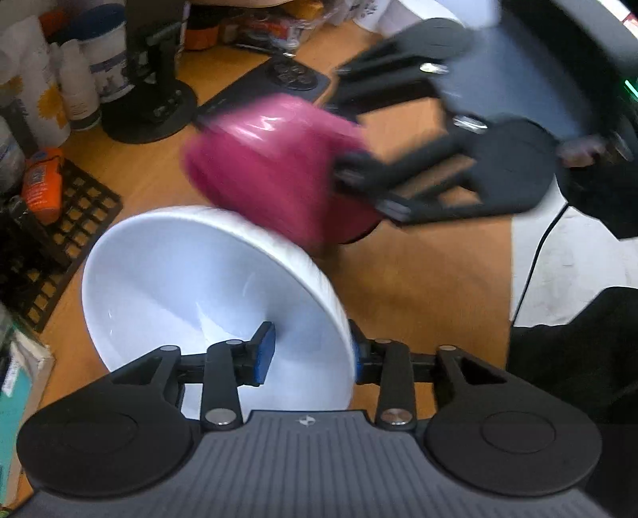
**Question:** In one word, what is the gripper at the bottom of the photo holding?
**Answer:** Bowl

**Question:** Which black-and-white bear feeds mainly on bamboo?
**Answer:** The giant panda

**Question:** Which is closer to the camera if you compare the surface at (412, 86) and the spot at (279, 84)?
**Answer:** The surface at (412, 86)

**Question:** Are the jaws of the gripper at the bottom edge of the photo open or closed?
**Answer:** The gripper's jaws are partly open, with a gap between them.

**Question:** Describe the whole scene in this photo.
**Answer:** Two black robotic grippers are working over a wooden table, one at the bottom edge gripping a white bowl and another at the upper right holding a blurry pink item. Around the back and left of the table are cups, a black grid-like tray, an orange object and other clutter. A pale floor and some dark fabric are visible on the right.

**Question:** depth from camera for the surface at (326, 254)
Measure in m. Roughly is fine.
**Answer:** Approximately 0.19 metres

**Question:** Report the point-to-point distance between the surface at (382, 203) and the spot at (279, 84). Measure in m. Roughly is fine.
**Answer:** Approximately 0.23 metres

